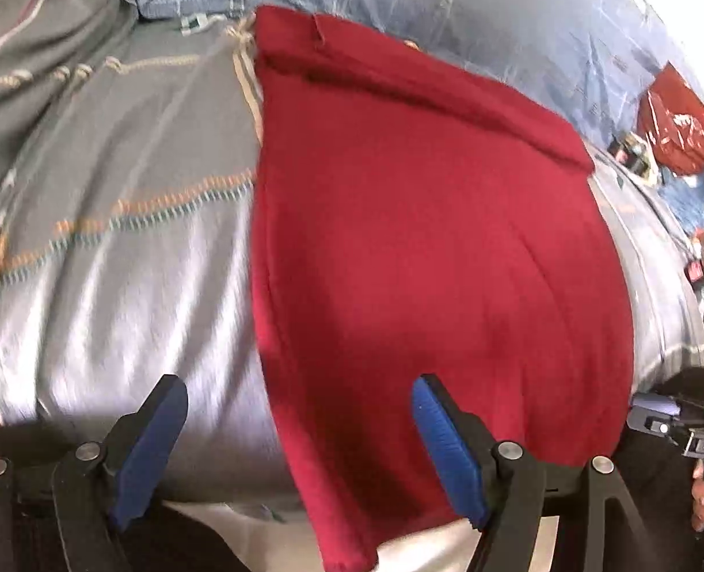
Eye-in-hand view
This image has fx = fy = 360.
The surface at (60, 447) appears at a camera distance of 10.6 centimeters.
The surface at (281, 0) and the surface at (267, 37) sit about 18.0 centimeters from each other.
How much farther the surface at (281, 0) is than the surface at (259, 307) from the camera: 19.9 centimeters.
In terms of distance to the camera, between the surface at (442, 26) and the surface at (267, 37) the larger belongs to the surface at (442, 26).
